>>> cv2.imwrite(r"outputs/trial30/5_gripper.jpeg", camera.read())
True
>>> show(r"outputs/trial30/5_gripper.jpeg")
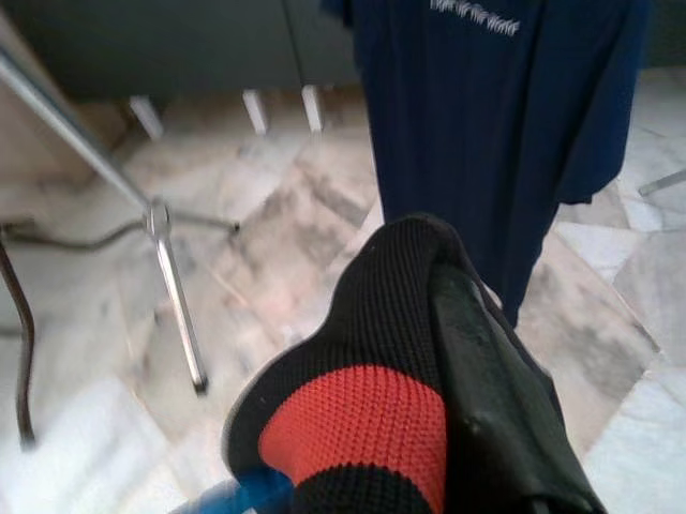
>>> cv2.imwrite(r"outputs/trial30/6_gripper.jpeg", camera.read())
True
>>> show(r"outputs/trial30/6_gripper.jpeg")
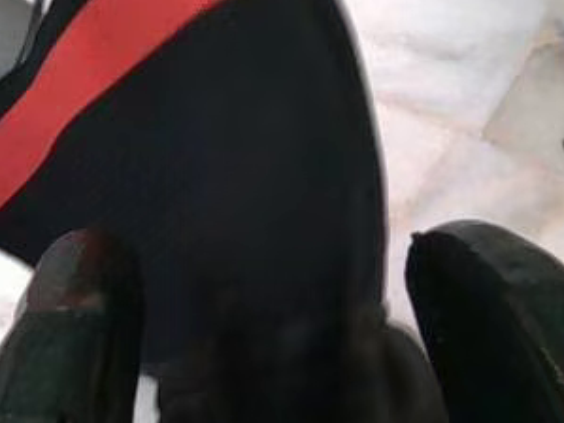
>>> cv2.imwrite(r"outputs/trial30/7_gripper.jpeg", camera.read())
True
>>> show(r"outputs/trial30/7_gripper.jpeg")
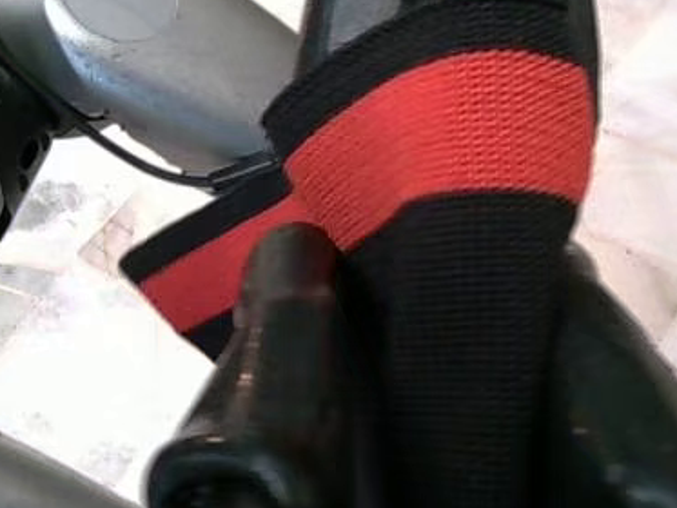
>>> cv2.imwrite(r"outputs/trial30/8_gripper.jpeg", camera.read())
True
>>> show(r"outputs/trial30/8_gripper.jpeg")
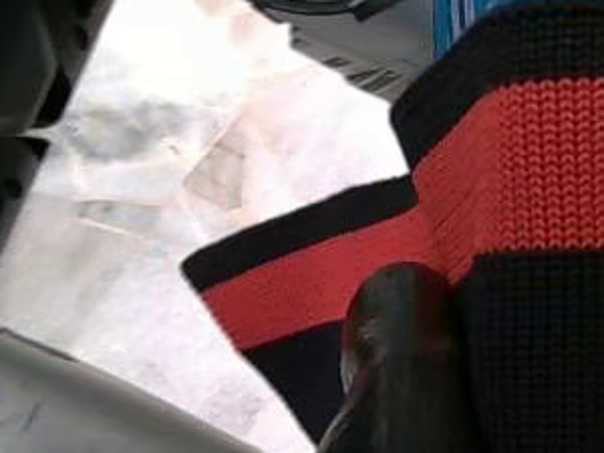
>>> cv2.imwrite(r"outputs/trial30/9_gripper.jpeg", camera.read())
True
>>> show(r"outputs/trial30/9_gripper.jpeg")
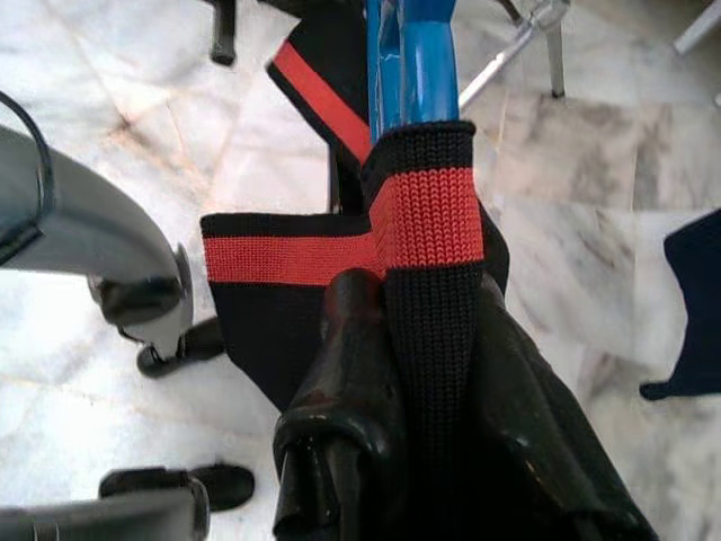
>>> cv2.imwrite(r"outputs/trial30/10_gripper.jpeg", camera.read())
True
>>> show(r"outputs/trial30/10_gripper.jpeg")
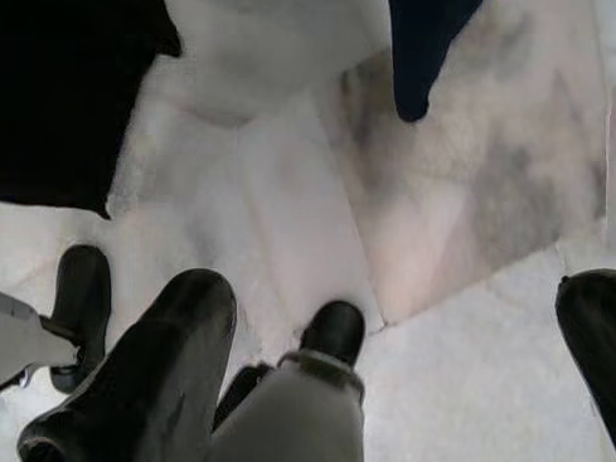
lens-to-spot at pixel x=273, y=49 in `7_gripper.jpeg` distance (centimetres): 33.1
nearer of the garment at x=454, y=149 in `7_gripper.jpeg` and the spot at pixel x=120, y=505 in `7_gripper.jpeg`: garment at x=454, y=149 in `7_gripper.jpeg`
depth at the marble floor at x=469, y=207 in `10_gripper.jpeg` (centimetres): 62.0
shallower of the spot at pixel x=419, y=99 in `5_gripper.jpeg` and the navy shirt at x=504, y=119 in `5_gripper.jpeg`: navy shirt at x=504, y=119 in `5_gripper.jpeg`
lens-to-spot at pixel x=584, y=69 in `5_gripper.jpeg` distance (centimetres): 41.2
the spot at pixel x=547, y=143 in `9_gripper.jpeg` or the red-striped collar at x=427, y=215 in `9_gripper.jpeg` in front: red-striped collar at x=427, y=215 in `9_gripper.jpeg`
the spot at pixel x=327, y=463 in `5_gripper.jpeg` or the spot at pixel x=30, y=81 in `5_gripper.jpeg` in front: spot at pixel x=327, y=463 in `5_gripper.jpeg`
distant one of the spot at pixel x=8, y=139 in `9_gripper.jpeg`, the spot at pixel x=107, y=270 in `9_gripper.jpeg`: spot at pixel x=107, y=270 in `9_gripper.jpeg`
